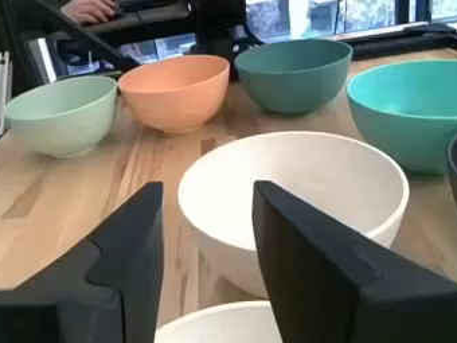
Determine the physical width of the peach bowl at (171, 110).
Probably around 12.6 centimetres.

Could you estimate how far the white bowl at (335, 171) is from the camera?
Its depth is about 34.1 centimetres.

